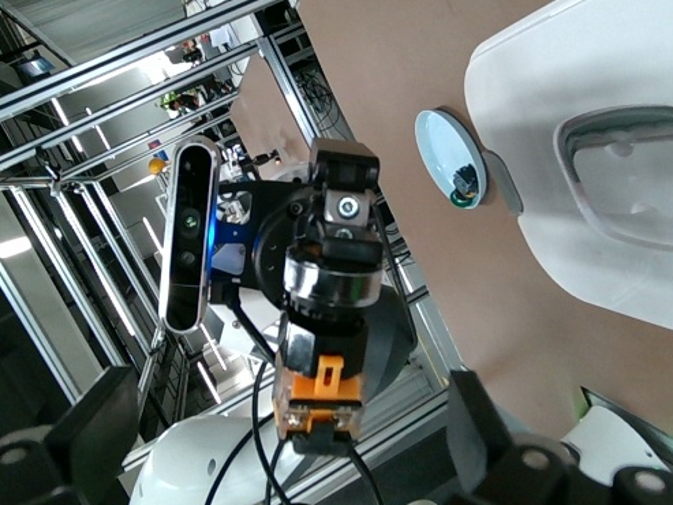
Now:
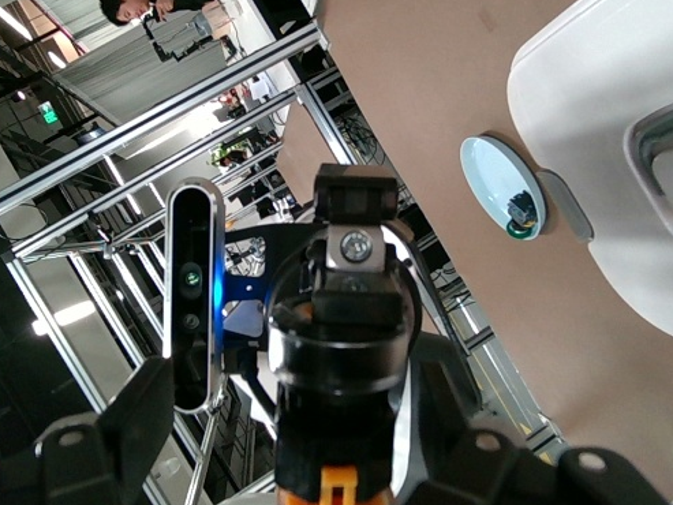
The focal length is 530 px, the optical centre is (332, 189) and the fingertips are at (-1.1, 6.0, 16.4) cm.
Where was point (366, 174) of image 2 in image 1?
[355, 151]
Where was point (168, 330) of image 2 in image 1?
[167, 265]
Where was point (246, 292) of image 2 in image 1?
[232, 237]
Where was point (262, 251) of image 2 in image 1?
[248, 204]
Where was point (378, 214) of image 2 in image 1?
[363, 184]
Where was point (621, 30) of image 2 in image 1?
[562, 46]
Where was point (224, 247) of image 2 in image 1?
[217, 197]
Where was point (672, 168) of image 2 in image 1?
[587, 161]
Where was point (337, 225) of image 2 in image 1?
[334, 191]
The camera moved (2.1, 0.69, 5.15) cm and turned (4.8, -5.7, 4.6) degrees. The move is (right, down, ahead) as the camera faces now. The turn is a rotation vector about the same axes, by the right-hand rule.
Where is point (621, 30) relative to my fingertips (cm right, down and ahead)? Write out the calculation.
Same point in image 1: (562, 46)
Lens distortion: small
Corrected for the turn = (562, 46) rotated by (-4.8, 5.7, -4.6) degrees = (611, 66)
Disparity in y = 66 − 30 = 36 px
Pixels from centre = 66 − 189 = -123 px
Depth = (focal length × move down − pixels from centre × move ahead) / disparity = (530 × 0.69 − (-123) × 5.15) / 36 = (365.7 − (-633.45)) / 36 = 999.15 / 36 = 27.8 cm
Right of the camera ≈ 15.3 cm
Down from the camera ≈ -8.4 cm
Offset = (right, down, depth) − fingertips = (15.3, -8.4, 27.8) − (-1.1, 6.0, 16.4) = (16.4, -14.4, 11.4) cm
Would closing now pinch that exact spot? no
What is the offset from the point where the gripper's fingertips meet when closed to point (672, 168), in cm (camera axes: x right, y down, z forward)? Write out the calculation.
Same point in image 1: (587, 161)
Lens distortion: small
Corrected for the turn = (587, 161) rotated by (-4.8, 5.7, -4.6) degrees = (653, 181)
Disparity in x = 653 − 672 = -19 px
Pixels from centre = 653 − 332 = 321 px
Depth = (focal length × move right − pixels from centre × move ahead) / disparity = (530 × 2.1 − 321 × 5.15) / (-19) = (1113 − 1653.15) / (-19) = -540.15 / (-19) = 28.4 cm
Right of the camera ≈ 18.4 cm
Down from the camera ≈ -1.1 cm
Offset = (right, down, depth) − fingertips = (18.4, -1.1, 28.4) − (-1.1, 6.0, 16.4) = (19.5, -7.1, 12.0) cm
Would closing now pinch that exact spot? no
